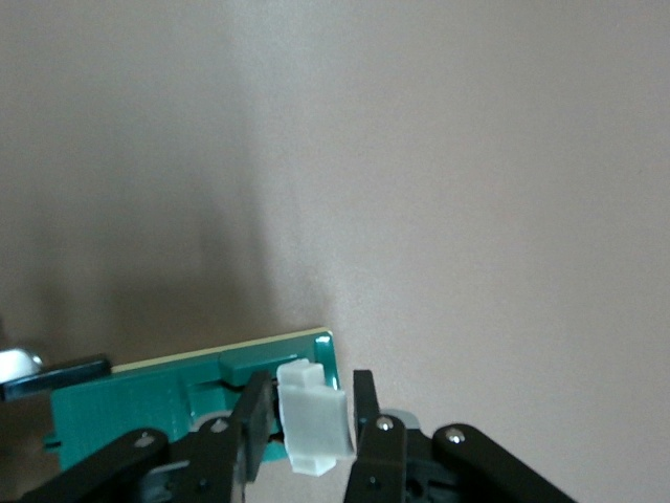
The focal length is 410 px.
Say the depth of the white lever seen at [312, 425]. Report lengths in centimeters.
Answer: About 14.6 centimeters.
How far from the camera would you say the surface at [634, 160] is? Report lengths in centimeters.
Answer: Estimated at 26.2 centimeters.
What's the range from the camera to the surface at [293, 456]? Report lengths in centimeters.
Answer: The surface at [293, 456] sits about 14.8 centimeters away.
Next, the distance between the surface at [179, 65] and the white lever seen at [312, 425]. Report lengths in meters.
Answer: Approximately 0.188 meters.
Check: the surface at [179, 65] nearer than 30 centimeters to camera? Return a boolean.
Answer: True
